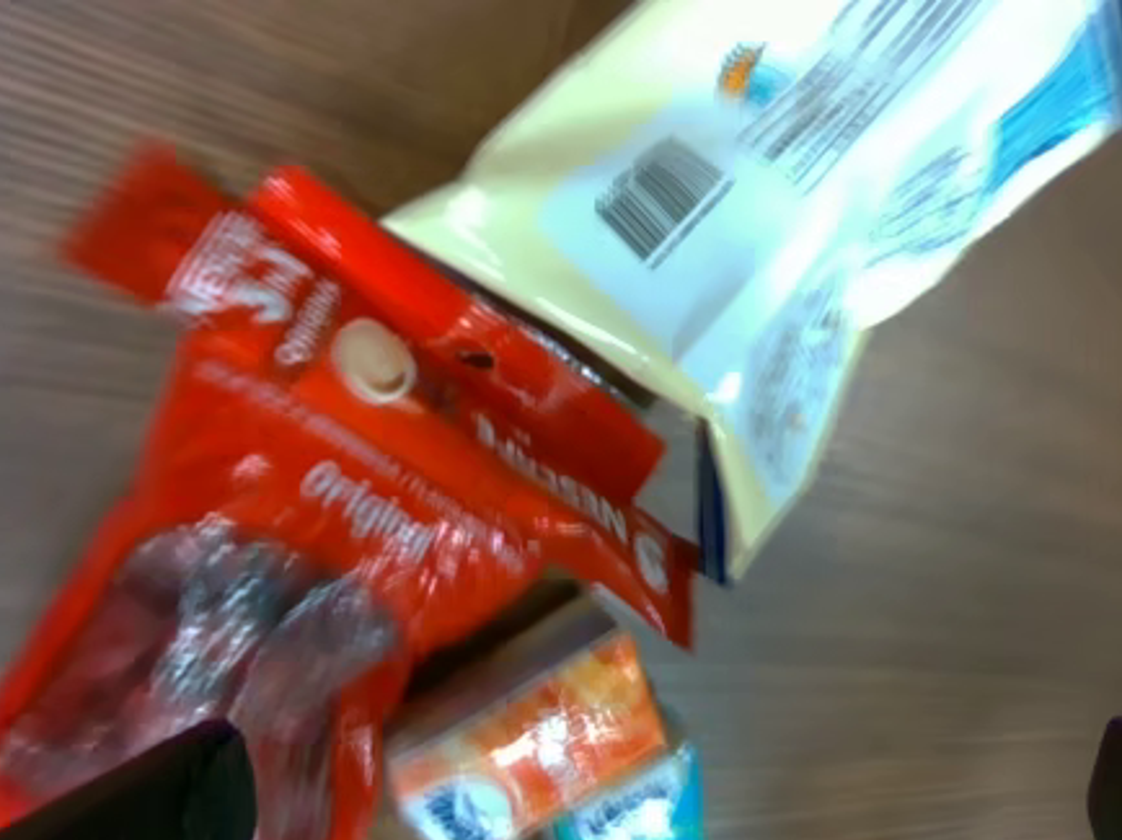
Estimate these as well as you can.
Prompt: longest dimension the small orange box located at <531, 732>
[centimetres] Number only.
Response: 7.2

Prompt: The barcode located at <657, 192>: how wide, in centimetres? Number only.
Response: 1.5

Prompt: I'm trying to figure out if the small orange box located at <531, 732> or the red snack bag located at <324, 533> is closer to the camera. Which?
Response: red snack bag

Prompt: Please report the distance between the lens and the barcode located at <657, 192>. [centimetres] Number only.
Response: 17.4

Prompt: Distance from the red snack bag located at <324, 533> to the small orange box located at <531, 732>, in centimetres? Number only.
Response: 8.9

